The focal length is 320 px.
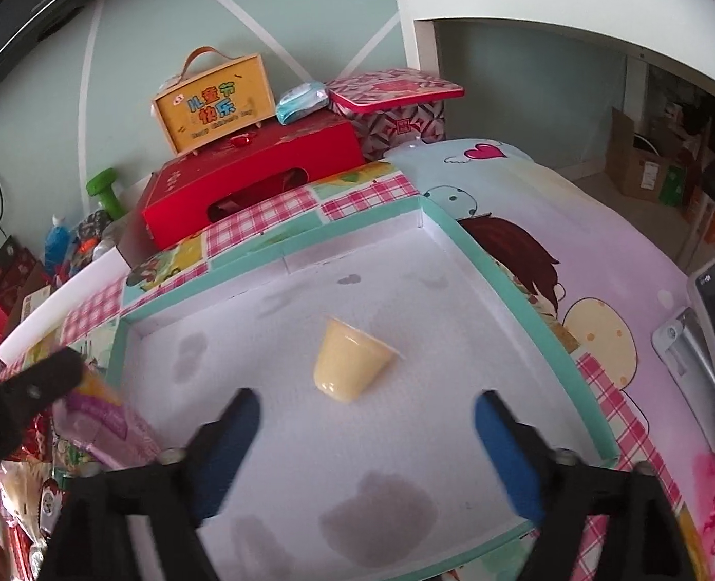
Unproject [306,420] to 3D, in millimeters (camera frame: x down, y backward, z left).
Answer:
(75, -170, 30)

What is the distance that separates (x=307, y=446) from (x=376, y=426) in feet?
0.134

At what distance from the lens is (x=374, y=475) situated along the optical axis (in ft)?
0.465

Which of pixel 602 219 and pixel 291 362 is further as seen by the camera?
pixel 602 219

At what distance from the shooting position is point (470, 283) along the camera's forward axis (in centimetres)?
20.9

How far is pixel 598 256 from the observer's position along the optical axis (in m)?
0.203

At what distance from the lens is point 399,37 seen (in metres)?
0.547

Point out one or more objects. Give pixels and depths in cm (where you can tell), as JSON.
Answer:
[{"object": "red gift box", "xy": [256, 179], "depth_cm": 41.2}, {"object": "pink snack packet", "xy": [102, 420]}, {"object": "yellow jelly cup", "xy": [349, 360], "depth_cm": 16.6}, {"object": "stand", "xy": [694, 378]}, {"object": "yellow carry box", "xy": [214, 102], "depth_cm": 44.2}]

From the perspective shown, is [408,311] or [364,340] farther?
[408,311]

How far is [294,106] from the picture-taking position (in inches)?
17.84

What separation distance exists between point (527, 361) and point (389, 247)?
0.140 m

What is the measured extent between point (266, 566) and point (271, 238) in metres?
0.266

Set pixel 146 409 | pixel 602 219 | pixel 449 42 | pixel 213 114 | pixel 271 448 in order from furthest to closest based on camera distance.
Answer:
pixel 449 42 → pixel 213 114 → pixel 602 219 → pixel 146 409 → pixel 271 448

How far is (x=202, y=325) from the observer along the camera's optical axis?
0.788 ft

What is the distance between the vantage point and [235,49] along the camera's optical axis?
1.492ft

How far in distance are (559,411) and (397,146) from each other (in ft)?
1.577

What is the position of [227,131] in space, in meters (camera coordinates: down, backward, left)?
(-0.288, -0.482, 0.234)

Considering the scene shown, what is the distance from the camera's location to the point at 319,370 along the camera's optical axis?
174 millimetres
